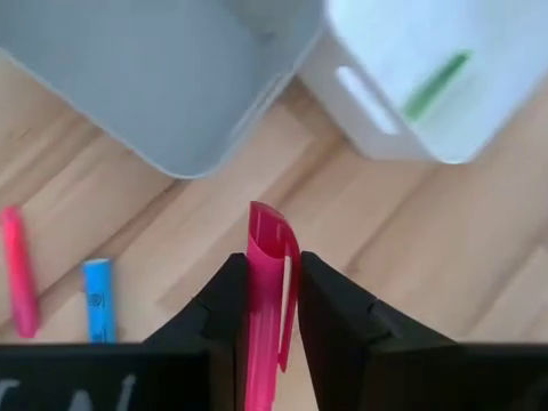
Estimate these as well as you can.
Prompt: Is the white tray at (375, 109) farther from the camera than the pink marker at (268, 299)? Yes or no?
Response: yes

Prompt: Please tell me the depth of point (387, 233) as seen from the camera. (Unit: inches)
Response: about 12.9 inches

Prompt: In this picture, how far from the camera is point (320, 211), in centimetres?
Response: about 30.7 centimetres

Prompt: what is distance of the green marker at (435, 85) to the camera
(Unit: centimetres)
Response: about 33.3 centimetres

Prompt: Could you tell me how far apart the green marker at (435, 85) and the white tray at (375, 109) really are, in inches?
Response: about 4.7 inches

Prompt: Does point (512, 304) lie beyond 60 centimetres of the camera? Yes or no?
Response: no

